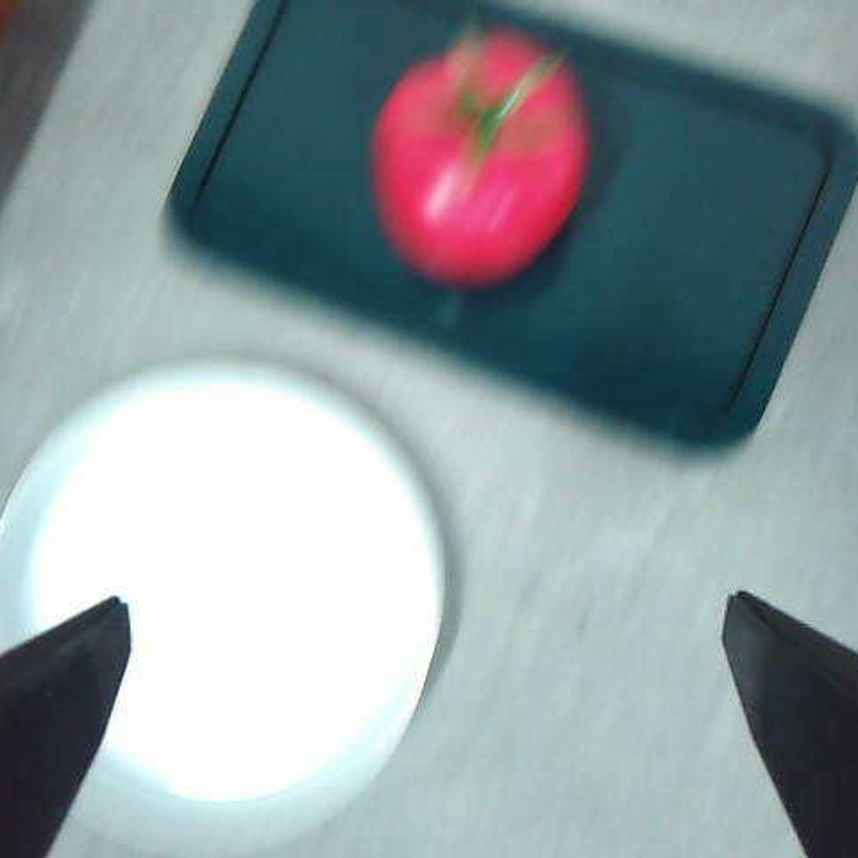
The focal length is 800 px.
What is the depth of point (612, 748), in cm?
31.9
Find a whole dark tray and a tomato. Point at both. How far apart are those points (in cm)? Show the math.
Whole dark tray: at (656, 317), depth ≈ 33.2 cm
Tomato: at (481, 126), depth ≈ 28.0 cm
Difference across the image ≈ 9.6 cm
Depth difference = 33.2 - 28.0 = 5.2 cm
Total distance = √(difference across the image² + depth difference²) = √(9.6² + 5.2²) = 10.9 cm
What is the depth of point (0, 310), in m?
0.362
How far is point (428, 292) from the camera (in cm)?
34.1
